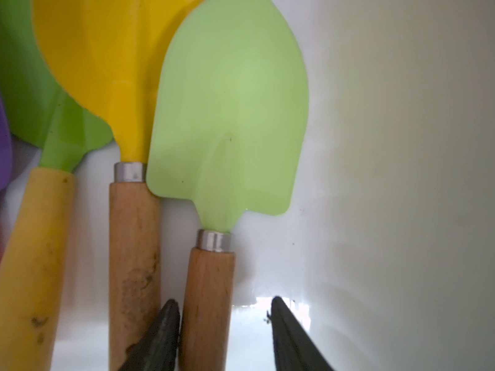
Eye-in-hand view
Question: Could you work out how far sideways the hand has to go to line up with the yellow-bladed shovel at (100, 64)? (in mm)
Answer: Left: 50 mm

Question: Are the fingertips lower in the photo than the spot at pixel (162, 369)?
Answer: No

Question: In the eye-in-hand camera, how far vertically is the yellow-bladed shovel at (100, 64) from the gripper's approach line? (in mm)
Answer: Up: 92 mm

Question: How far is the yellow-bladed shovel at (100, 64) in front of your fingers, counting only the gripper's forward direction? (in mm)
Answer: Approximately 33 mm

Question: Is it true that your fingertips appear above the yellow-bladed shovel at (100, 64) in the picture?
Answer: No

